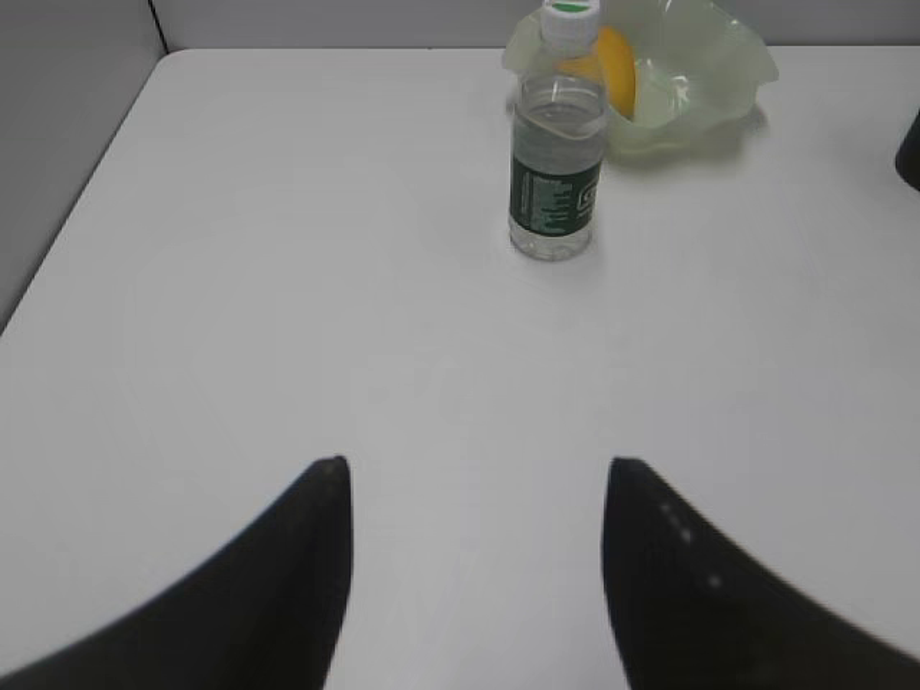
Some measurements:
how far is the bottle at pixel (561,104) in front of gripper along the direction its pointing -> About 332 millimetres, forward only.
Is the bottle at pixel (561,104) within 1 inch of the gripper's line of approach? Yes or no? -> no
